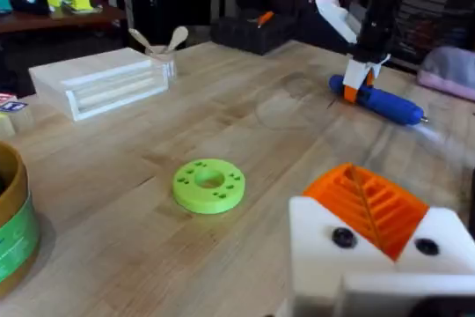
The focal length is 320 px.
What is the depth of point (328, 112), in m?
0.647
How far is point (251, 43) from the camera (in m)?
0.861
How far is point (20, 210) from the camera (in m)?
0.274
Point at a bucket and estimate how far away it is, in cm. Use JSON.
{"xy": [10, 230], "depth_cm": 26.4}
